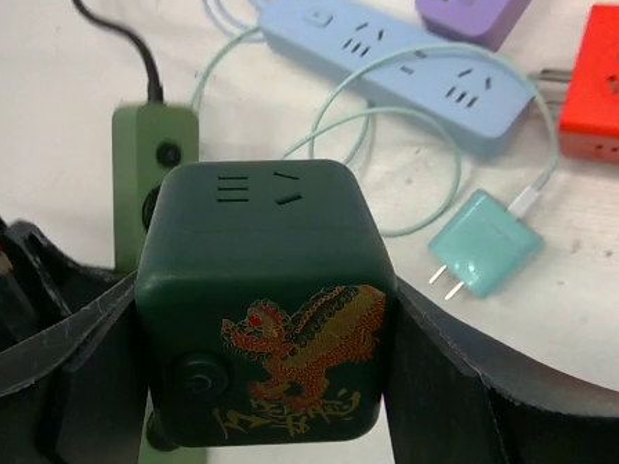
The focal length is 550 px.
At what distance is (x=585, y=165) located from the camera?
0.294 m

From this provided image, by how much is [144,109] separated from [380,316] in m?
0.237

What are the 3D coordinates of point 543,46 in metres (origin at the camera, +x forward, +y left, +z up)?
(0.308, -0.130, 0.104)

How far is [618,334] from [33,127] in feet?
1.607

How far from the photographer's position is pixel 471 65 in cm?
29.5

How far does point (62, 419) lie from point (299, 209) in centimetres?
7.0

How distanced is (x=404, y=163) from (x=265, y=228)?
22.9 centimetres

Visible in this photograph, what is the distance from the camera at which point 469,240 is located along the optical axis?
0.287m

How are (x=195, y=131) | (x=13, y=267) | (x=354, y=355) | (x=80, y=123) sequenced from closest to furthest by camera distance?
1. (x=354, y=355)
2. (x=13, y=267)
3. (x=195, y=131)
4. (x=80, y=123)

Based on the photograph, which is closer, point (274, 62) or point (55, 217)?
point (274, 62)

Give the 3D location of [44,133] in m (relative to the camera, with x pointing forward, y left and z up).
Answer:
(0.486, 0.246, 0.092)

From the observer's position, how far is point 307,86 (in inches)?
14.58

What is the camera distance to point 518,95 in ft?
0.927

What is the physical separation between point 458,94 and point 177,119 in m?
0.160

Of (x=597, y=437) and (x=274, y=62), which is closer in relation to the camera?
(x=597, y=437)

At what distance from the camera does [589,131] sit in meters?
0.242

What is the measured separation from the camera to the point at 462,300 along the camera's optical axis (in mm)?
314

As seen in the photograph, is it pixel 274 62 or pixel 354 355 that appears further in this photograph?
pixel 274 62

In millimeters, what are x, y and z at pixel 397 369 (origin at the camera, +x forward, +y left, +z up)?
(123, -19, -30)

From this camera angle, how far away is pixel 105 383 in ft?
0.329

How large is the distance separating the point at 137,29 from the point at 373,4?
21.0 cm

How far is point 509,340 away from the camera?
11.87 inches

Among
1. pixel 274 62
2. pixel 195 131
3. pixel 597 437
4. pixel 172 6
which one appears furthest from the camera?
pixel 172 6
